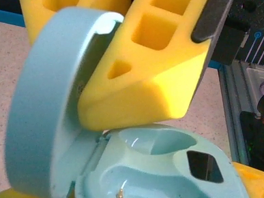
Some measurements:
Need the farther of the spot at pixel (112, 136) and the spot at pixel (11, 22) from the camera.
spot at pixel (11, 22)
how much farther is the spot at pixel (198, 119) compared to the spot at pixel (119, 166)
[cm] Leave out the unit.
44.9
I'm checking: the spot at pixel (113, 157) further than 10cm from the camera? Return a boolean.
false
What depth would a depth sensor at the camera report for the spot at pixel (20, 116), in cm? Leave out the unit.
5.1
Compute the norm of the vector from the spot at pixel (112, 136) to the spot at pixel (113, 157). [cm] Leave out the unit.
1.2
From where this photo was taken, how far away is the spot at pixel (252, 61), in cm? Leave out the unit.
68.6
